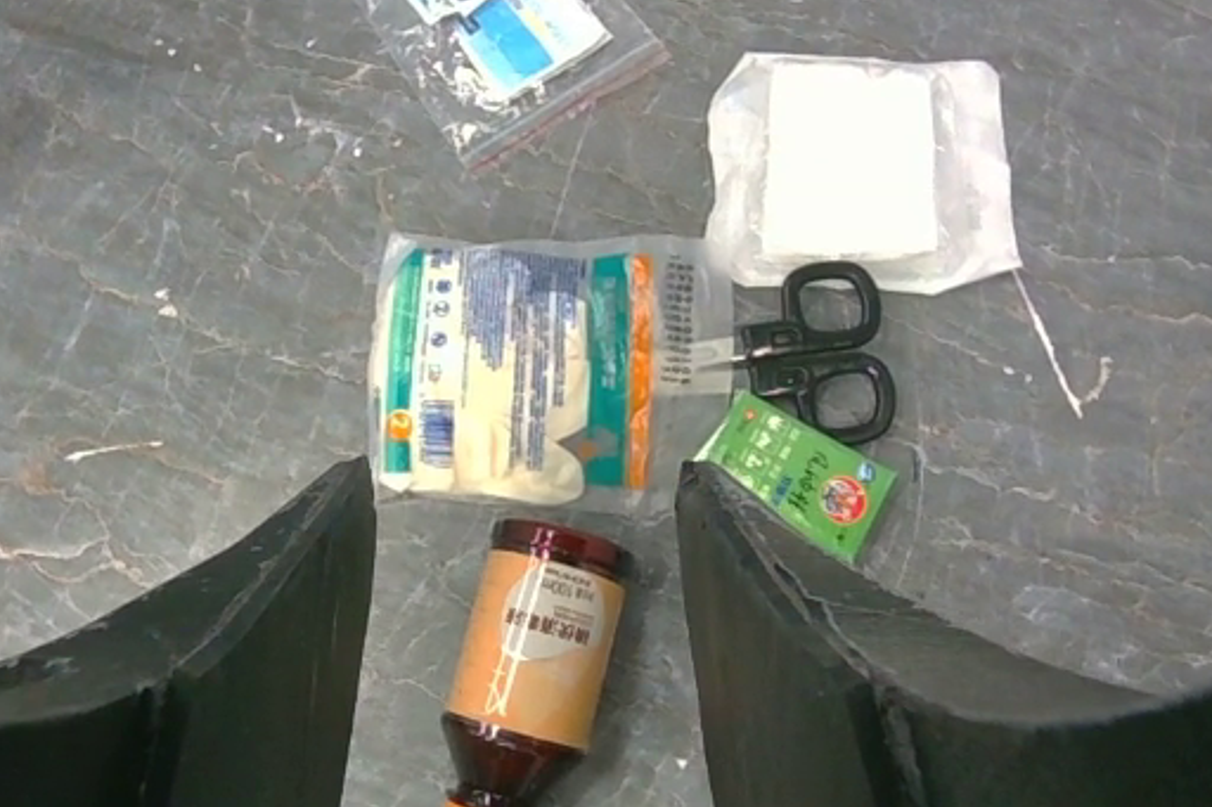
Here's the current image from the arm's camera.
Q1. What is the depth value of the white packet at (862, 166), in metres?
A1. 0.362

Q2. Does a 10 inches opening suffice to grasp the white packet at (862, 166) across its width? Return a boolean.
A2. true

